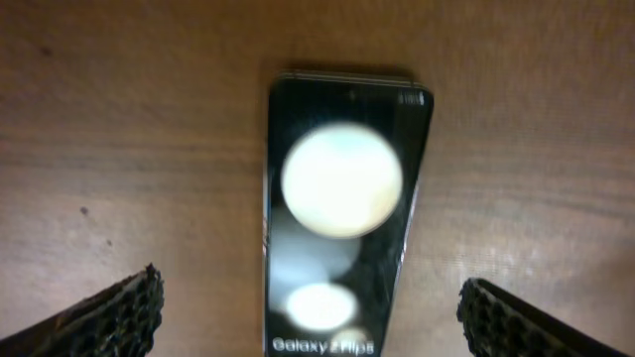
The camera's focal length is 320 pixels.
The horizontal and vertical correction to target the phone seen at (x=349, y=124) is 1 cm to the right and 3 cm up.
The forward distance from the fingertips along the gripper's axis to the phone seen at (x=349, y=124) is 7 cm.
